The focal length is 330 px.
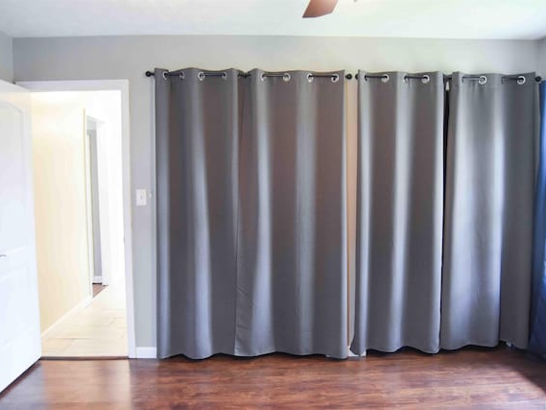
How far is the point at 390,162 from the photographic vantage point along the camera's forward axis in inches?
96.2

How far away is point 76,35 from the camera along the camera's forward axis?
2.38 meters

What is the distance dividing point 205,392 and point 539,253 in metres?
2.63

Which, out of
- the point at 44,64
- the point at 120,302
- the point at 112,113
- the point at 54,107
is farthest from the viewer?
the point at 112,113

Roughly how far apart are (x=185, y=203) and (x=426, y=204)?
1.80m

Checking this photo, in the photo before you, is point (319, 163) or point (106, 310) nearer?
point (319, 163)

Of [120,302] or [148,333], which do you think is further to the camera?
[120,302]

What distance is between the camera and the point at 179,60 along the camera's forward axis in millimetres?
2446

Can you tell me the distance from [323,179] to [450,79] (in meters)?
1.21

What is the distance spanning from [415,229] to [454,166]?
0.54 metres

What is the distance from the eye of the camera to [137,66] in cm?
243

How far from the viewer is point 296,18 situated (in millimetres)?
2215

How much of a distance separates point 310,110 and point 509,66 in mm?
1642

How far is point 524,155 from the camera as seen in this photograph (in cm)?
252

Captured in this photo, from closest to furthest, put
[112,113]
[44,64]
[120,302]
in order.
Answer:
[44,64] < [120,302] < [112,113]

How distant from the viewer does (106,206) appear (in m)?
4.43

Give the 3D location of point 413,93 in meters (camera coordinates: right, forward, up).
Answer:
(1.04, 2.46, 0.83)

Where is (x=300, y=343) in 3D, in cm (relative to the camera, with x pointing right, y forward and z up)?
(21, 249, -105)

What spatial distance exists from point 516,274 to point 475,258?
0.34 metres

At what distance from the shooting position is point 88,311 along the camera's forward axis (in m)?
3.47

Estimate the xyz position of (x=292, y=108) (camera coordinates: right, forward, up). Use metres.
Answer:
(0.14, 2.40, 0.71)

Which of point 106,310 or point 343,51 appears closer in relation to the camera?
point 343,51

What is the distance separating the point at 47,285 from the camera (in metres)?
2.90
